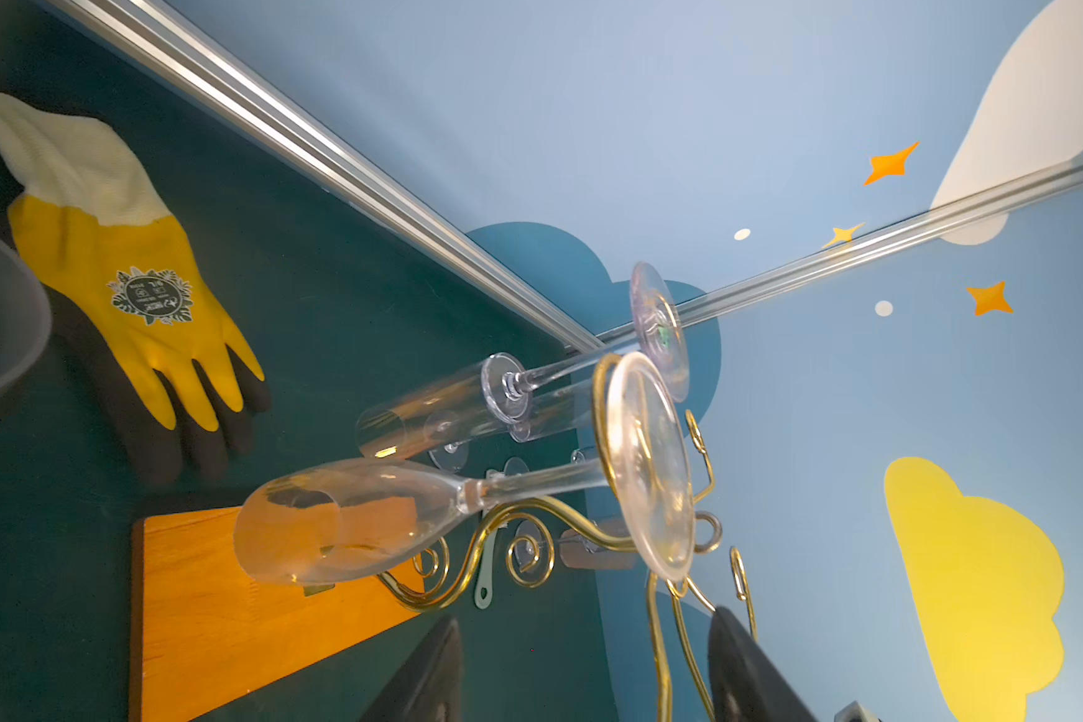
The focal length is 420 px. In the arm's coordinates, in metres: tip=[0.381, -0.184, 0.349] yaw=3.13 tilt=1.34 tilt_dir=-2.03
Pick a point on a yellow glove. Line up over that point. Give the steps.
Yellow glove: pixel (98, 236)
Where the gripper would land: (39, 681)
Gap right in the picture: about -0.094 m (as if seen from straight overhead; perspective puts the point's pixel right of the landing spot)
Gap up in the picture: about 0.227 m
Picture right, in the arm's axes = (cos(yaw), sin(yaw)) = (cos(3.13), sin(3.13)) = (-1.000, 0.012)
Picture up, in the arm's axes = (-sin(yaw), cos(yaw)) = (-0.012, -1.000)
Move = gap right * picture right + gap up * picture up = -0.094 * (-1.000, 0.012) + 0.227 * (-0.012, -1.000) = (0.091, -0.228) m
New position = tip + move = (0.381, -0.184) + (0.091, -0.228) = (0.472, -0.412) m
Distance to move = sqrt(0.091^2 + (-0.228)^2) = 0.245 m
Lined up before moving (within 0.02 m)? 0.245 >= 0.02, so no
